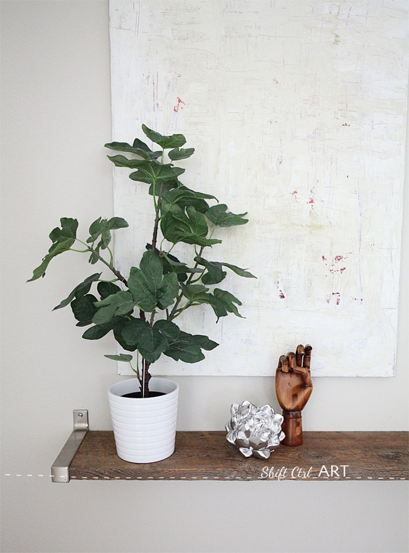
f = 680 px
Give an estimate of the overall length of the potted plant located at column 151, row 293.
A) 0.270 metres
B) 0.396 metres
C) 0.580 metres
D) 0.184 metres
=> C
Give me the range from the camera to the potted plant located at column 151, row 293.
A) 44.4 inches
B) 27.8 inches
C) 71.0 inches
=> A
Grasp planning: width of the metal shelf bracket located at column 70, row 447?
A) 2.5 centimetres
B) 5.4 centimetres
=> A
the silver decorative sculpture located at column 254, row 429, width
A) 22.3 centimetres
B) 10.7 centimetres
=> B
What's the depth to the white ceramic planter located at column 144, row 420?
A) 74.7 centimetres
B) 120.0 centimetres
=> B
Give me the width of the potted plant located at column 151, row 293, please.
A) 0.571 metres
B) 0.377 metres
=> B
